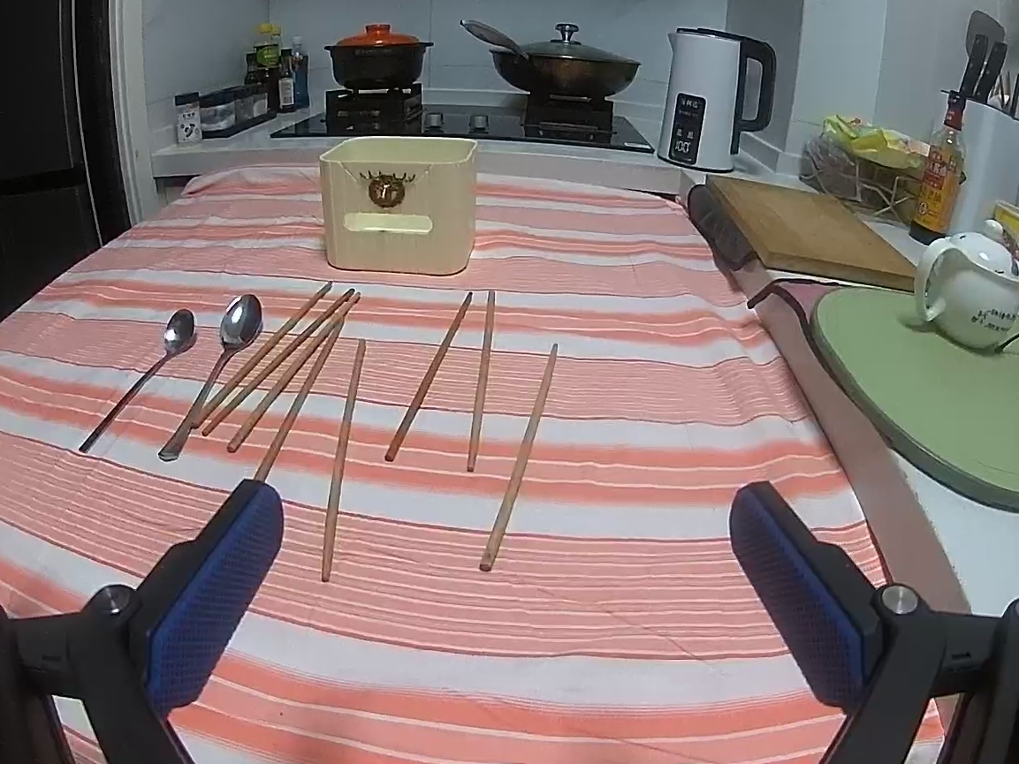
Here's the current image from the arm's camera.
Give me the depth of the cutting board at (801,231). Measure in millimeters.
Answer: 541
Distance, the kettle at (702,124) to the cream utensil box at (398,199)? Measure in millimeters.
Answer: 545
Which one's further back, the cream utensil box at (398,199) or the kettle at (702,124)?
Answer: kettle
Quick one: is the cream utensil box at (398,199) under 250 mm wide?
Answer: Yes
